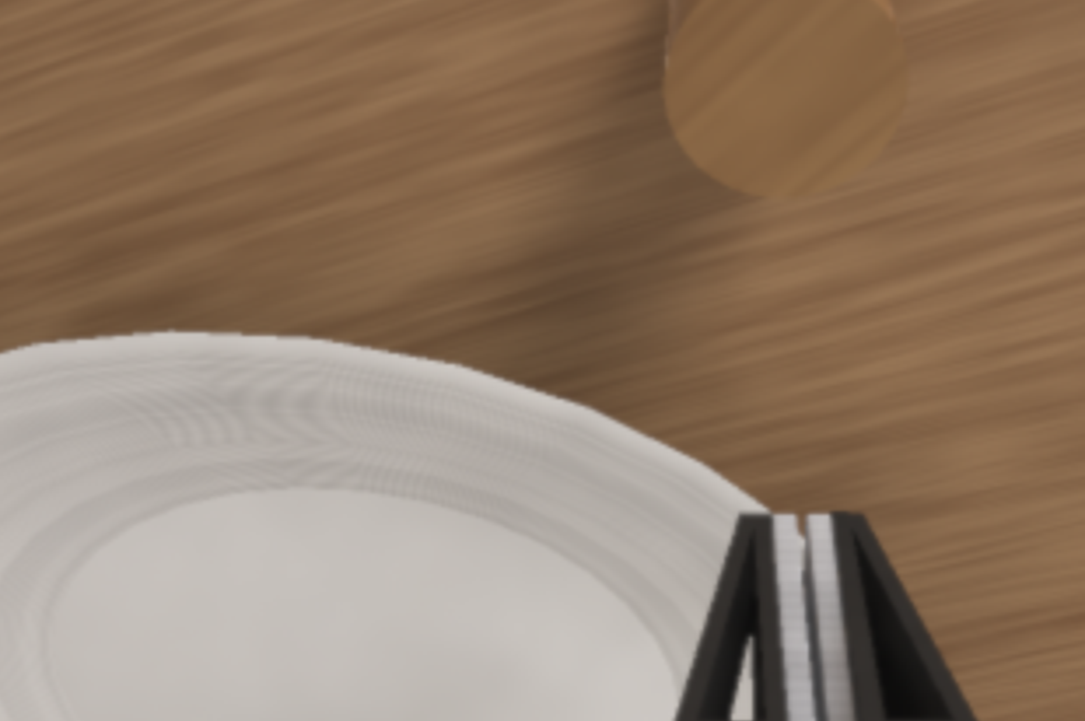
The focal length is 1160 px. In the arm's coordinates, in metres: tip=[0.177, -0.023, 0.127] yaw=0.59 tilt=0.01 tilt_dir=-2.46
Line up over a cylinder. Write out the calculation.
Cylinder: pixel (782, 43)
Spot straight below the gripper: (774, 257)
Error right in the image ≈ -0.002 m
Error up in the image ≈ 0.044 m
Image right, in the arm's axes = (cos(yaw), sin(yaw)) = (cos(0.59), sin(0.59)) = (0.831, 0.556)
Image up, in the arm's axes = (-sin(yaw), cos(yaw)) = (-0.556, 0.831)
Move = error right × image right + error up × image up = -0.002 × (0.831, 0.556) + 0.044 × (-0.556, 0.831) = (-0.026, 0.035) m
Target = tip + move = (0.177, -0.023) + (-0.026, 0.035) = (0.151, 0.012) m
Distance to move = √((-0.026)² + 0.035²) = 0.044 m
Lined up already (within 0.02 m)? 0.044 ≥ 0.02, so no
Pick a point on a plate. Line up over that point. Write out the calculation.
Plate: pixel (257, 666)
Spot straight below the gripper: (774, 257)
Error right in the image ≈ -0.095 m
Error up in the image ≈ -0.090 m
Image right, in the arm's axes = (cos(yaw), sin(yaw)) = (cos(0.59), sin(0.59)) = (0.831, 0.556)
Image up, in the arm's axes = (-sin(yaw), cos(yaw)) = (-0.556, 0.831)
Move = error right × image right + error up × image up = -0.095 × (0.831, 0.556) + (-0.090) × (-0.556, 0.831) = (-0.029, -0.128) m
Target = tip + move = (0.177, -0.023) + (-0.029, -0.128) = (0.148, -0.151) m
Distance to move = √((-0.029)² + (-0.128)²) = 0.131 m
Lined up already (within 0.02 m)? 0.131 ≥ 0.02, so no
